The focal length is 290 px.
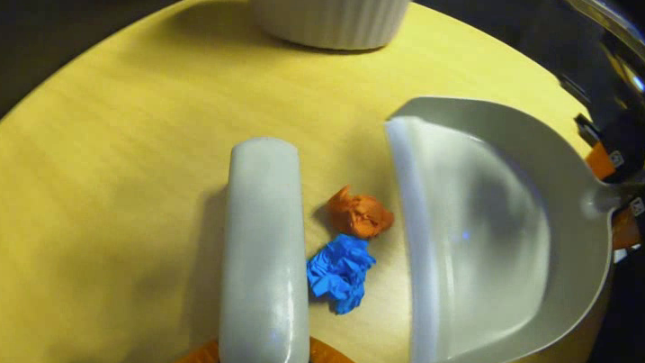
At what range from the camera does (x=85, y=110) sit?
0.606ft

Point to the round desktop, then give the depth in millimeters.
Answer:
(72,178), 152 millimeters

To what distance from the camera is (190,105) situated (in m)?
0.20

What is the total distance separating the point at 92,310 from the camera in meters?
0.11

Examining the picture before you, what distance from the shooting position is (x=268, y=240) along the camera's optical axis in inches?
4.83

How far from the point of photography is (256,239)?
122mm

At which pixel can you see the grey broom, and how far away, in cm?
(264, 259), 11.6 cm

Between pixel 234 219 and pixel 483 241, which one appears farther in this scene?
pixel 483 241

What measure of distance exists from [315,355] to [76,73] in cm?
36.6

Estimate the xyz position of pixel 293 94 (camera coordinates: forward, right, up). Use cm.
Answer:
(21.6, -2.0, 7.8)

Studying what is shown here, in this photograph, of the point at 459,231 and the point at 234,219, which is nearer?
the point at 234,219

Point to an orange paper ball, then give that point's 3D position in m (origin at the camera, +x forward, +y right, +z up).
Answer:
(360, 213), at (0.162, 0.022, -0.020)

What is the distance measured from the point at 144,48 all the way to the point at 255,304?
0.994 ft

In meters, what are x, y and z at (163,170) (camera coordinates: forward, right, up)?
(0.166, -0.102, 0.010)

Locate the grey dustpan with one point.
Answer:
(494, 241)

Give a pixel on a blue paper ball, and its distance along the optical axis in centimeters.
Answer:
[340,270], 15.0 centimeters

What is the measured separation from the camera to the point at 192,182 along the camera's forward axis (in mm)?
166

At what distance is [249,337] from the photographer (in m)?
0.09

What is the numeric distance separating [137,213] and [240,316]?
0.10m

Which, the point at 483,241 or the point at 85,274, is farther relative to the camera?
the point at 483,241

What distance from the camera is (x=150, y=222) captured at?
14.9 centimetres

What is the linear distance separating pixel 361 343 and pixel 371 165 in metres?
0.13
